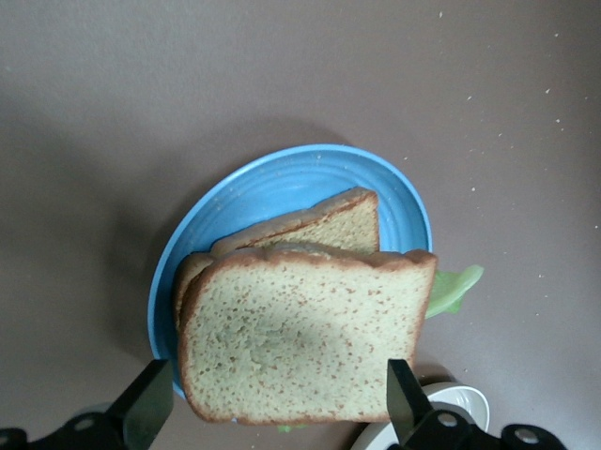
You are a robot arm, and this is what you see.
nearer to lens (the spot at pixel (419, 320) / the spot at pixel (79, 251)): spot at pixel (79, 251)
depth at the spot at pixel (48, 209) (centimetres): 17.9
the spot at pixel (560, 399) to the spot at pixel (48, 209) dist (centimetres): 70.8
the spot at pixel (110, 193) depth (centimetres): 18.9
the spot at pixel (560, 399) distance from viewpoint (centimetres): 56.3
depth at the spot at pixel (78, 338) (centimetres): 20.8
camera range to the spot at pixel (378, 311) (centimetres): 21.3
range the spot at pixel (78, 338) to the spot at pixel (378, 311) (centimetres): 17.5
